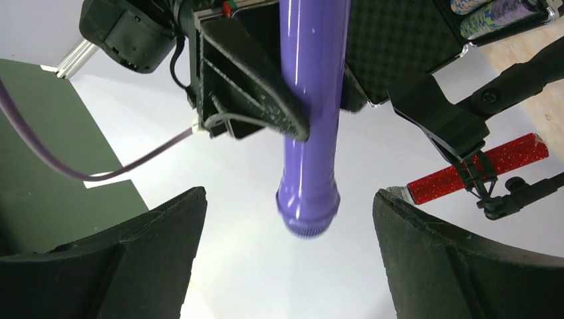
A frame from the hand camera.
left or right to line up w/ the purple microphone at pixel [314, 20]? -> right
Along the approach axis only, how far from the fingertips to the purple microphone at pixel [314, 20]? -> approximately 4.6 centimeters
